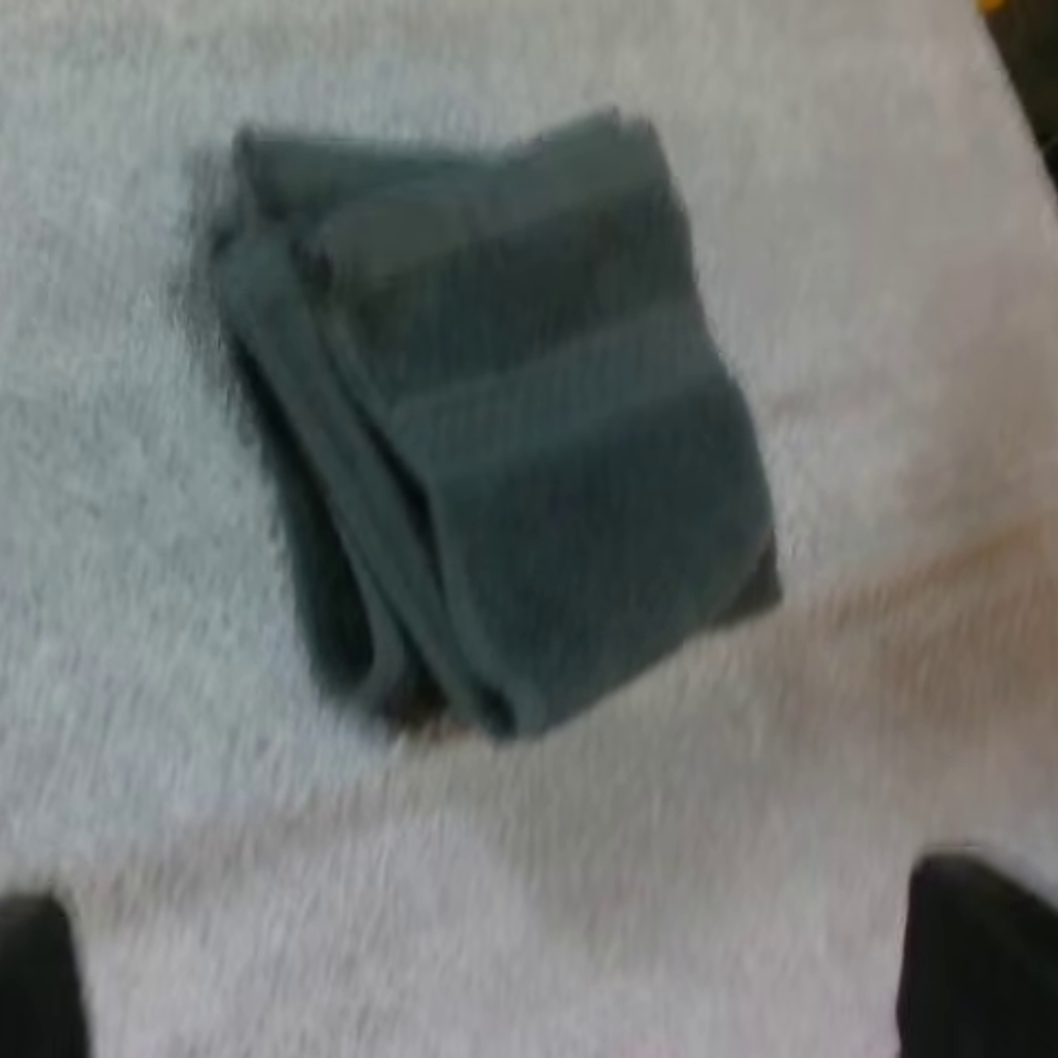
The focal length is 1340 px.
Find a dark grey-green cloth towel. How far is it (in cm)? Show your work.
Position in the image: (477, 362)
Edges: (424, 151), (583, 708)
Apparent size = √((583 - 424)² + (708 - 151)²) = 579 px
Physical size ≈ 15.9 cm
Depth = focal length × physical size / apparent size = 1340 × 15.9 / 579 = 36.8 cm
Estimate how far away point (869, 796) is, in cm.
40.3
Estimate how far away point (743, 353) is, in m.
0.435
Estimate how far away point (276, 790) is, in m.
0.292
